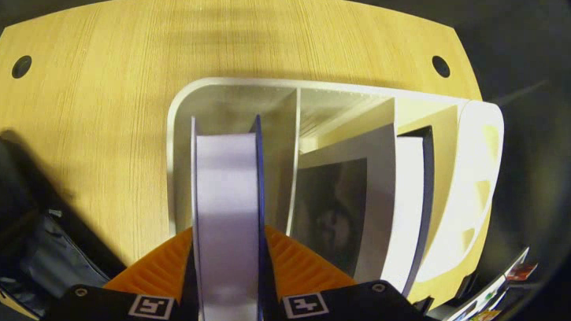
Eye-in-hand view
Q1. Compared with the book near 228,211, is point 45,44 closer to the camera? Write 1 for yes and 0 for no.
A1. 0

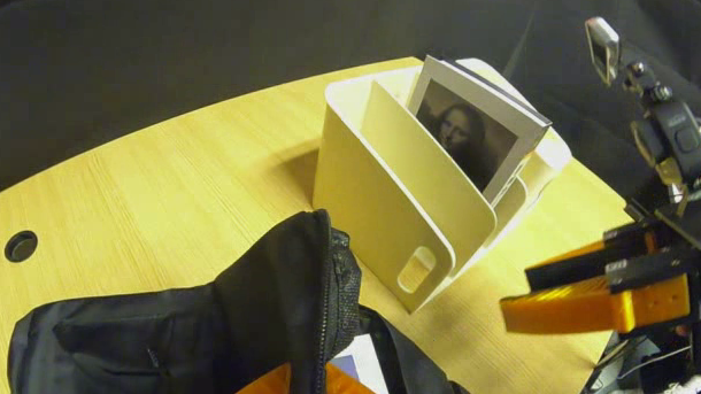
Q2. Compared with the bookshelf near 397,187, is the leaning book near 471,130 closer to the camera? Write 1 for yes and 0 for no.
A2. 0

